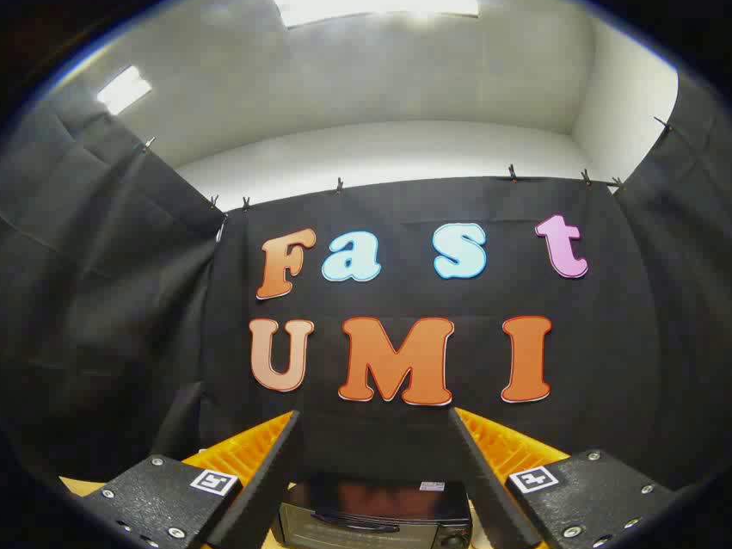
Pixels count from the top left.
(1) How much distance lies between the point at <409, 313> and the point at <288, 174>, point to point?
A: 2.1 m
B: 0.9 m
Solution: A
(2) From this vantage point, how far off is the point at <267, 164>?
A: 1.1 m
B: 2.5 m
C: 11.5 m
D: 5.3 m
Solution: B
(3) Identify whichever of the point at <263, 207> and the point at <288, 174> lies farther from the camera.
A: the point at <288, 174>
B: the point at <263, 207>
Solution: A
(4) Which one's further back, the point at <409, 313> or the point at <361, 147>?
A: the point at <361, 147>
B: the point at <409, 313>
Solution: A
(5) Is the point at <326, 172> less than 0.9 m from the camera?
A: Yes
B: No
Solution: B
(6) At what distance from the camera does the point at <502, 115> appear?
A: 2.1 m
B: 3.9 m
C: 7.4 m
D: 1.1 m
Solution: A
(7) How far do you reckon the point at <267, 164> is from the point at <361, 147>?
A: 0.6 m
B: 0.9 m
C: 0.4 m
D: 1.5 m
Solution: B
